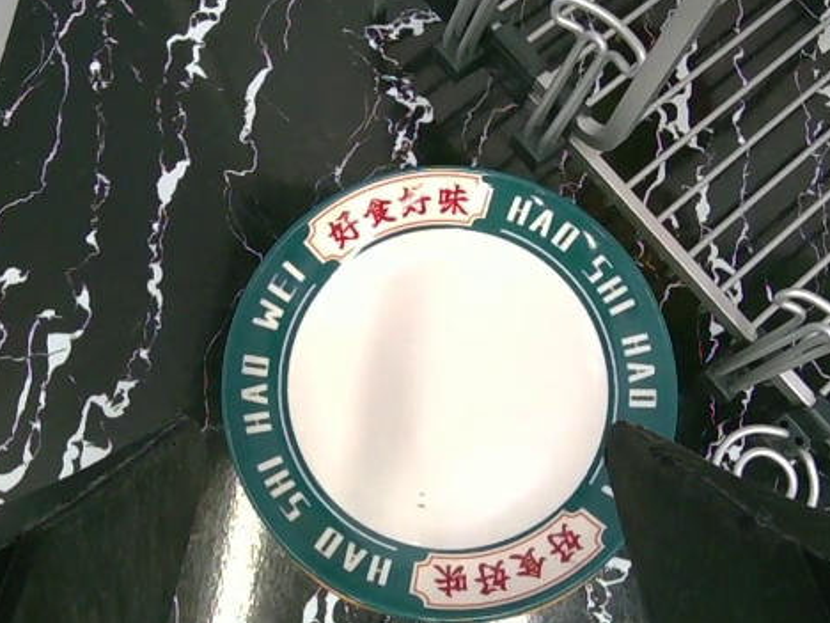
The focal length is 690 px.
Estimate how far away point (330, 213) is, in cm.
30.9
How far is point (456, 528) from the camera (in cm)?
30.6
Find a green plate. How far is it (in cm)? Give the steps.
Position in the image: (442, 341)
Endpoints: (224, 394), (676, 394)
Span in pixels = 676 - 224 = 452 px
Physical span ≈ 19.9 cm
Distance = focal length × physical span / span in pixels = 690 × 19.9 / 452 = 30.4 cm
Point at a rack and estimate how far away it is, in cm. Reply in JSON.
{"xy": [761, 84], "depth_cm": 41.8}
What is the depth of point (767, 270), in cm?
39.6
